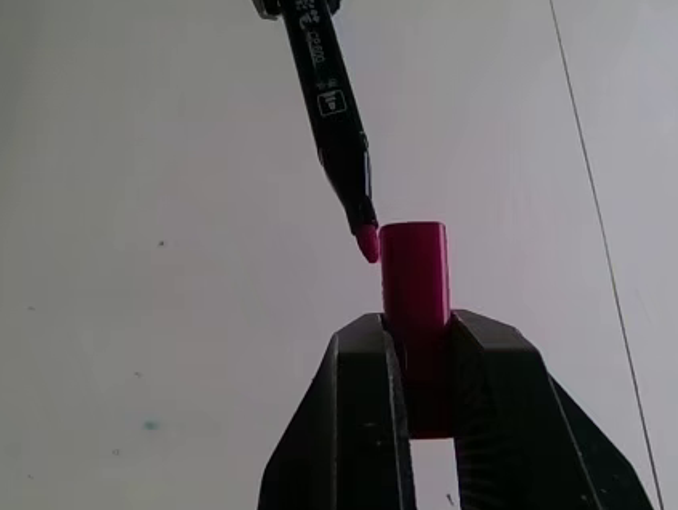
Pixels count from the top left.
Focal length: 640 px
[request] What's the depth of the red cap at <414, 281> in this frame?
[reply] 3.9 inches
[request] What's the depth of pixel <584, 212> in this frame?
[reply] 12.2 inches
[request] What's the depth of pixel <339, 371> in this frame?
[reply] 3.0 inches
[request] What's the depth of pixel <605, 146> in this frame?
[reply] 13.5 inches
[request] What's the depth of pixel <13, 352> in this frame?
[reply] 6.3 inches
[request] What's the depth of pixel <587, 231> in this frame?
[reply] 12.0 inches
